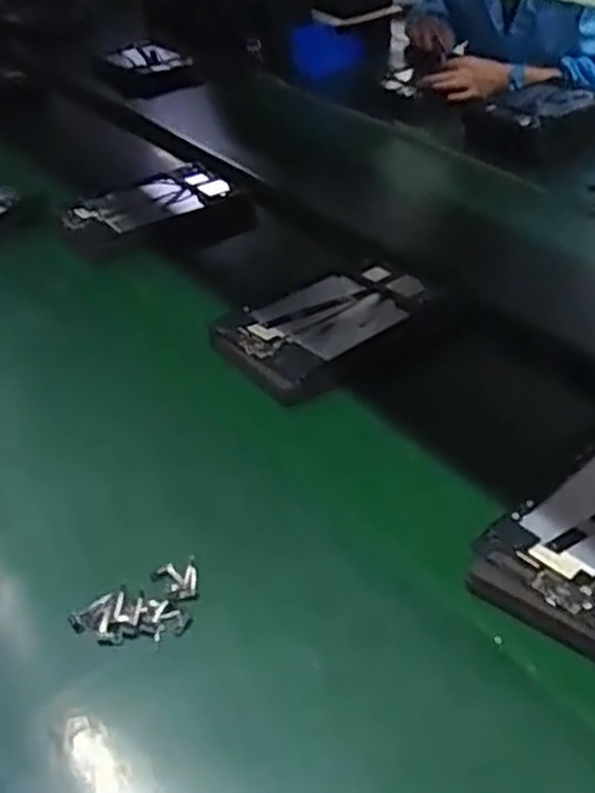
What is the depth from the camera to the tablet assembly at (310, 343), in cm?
88.6
